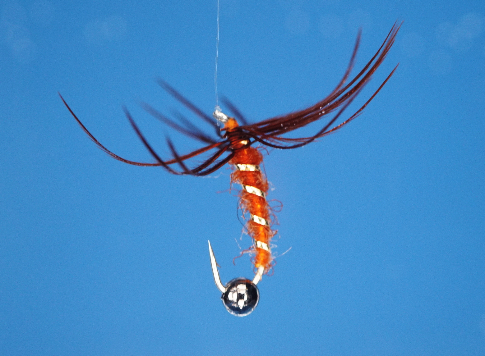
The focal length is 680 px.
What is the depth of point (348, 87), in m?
0.050
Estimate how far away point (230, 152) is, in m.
0.052
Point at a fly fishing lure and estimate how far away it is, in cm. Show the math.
Position in the image: (251, 158)
Edges: (209, 255), (396, 23)
Apparent size = sqrt((396 - 209)**2 + (255 - 23)**2) = 298 px
Real size ~ 2.3 cm
Distance = focal length * real size / apparent size = 680 * 2.3 / 298 = 5.2 cm
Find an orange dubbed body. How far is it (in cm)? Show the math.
Position in the image: (252, 197)
Edges: (233, 119), (267, 271)
Apparent size = sqrt((267 - 233)**2 + (271 - 119)**2) = 156 px
Real size ~ 1.2 cm
Distance = focal length * real size / apparent size = 680 * 1.2 / 156 = 5.2 cm
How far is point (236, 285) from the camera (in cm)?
5.3
